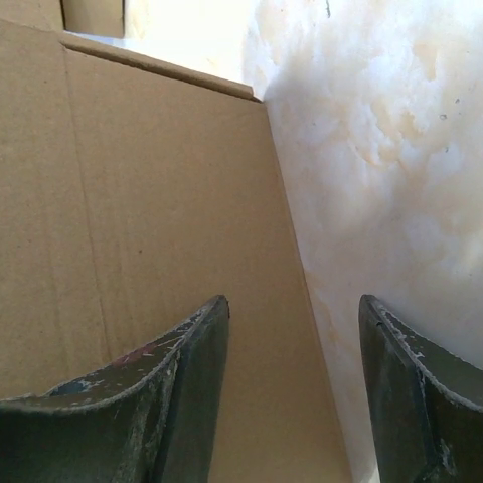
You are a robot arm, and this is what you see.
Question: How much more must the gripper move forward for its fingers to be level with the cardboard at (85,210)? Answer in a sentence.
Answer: Ignoring sideways offset, the cardboard at (85,210) is ahead of the fingertips along the gripper's axis by 15 mm.

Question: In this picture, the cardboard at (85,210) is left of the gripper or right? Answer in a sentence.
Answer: For alignment with the cardboard at (85,210), the direction of travel is left.

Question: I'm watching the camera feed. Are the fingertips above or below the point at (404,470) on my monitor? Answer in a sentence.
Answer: The fingertips appear above the point at (404,470) in the picture.

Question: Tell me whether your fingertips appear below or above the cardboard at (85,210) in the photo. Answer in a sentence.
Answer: The fingertips appear below the cardboard at (85,210) in the photo.

